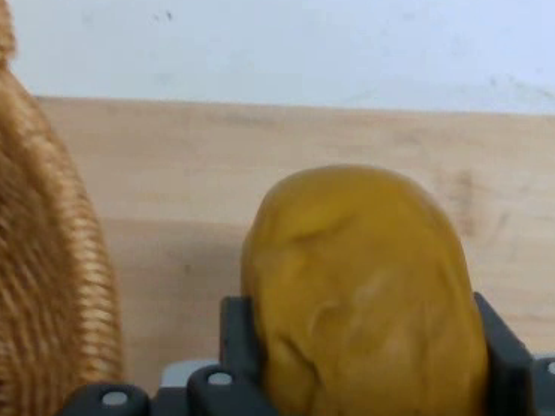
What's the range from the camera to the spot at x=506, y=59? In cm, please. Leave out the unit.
33.2
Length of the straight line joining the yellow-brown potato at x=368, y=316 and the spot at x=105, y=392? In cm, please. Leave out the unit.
5.1
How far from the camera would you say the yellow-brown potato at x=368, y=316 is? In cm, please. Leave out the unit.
16.6
